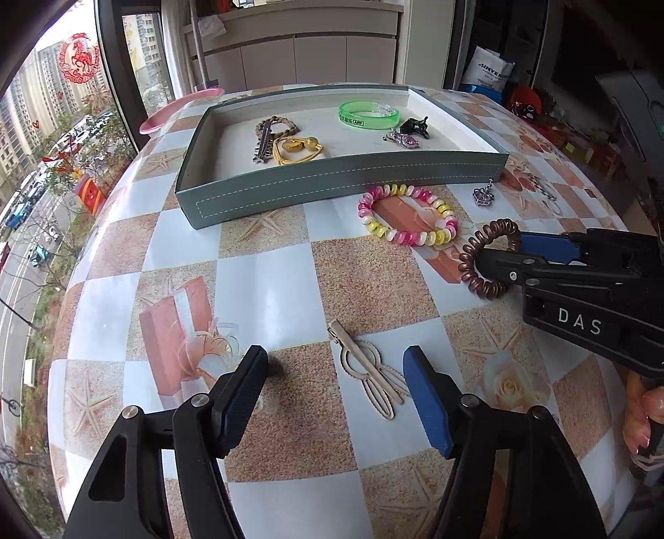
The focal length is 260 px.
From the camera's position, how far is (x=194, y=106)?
0.345m

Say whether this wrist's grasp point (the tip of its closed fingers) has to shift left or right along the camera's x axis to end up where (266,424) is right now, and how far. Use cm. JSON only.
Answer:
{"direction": "left", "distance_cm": 3.2}

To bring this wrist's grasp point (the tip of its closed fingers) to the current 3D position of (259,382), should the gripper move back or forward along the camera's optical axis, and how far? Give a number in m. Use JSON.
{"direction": "back", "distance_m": 0.030}

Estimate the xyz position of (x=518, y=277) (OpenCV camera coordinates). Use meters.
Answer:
(0.096, -0.003, 0.110)

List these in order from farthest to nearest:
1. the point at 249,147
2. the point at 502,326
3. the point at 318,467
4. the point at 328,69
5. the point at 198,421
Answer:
the point at 328,69, the point at 249,147, the point at 502,326, the point at 318,467, the point at 198,421

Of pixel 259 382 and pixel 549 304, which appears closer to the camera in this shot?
pixel 549 304

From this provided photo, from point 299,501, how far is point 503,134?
0.496m

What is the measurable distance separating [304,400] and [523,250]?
178mm

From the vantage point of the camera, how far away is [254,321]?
0.438ft

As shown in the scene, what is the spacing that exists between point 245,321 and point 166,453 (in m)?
0.088

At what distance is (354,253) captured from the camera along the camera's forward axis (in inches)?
6.26

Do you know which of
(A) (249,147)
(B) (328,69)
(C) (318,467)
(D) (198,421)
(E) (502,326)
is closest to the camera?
(D) (198,421)

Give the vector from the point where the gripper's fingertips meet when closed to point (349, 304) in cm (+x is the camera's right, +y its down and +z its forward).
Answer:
(0.8, -2.3, 0.9)

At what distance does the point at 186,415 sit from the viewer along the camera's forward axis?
0.061 meters

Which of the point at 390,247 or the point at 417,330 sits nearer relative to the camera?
the point at 417,330

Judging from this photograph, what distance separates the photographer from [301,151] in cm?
21.9

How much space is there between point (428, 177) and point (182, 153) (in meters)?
0.273

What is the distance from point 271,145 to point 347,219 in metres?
0.125

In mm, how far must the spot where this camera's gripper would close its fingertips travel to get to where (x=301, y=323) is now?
22

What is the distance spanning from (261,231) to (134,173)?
0.215 meters

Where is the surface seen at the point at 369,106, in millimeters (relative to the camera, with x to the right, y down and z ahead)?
(46, -233, 275)

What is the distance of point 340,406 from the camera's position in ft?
0.362

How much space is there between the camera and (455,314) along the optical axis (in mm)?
135

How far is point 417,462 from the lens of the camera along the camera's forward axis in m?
0.094

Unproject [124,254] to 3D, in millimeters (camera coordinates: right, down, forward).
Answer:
(-168, -23, 152)

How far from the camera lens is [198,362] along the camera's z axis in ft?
0.388

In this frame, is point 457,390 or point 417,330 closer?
point 457,390
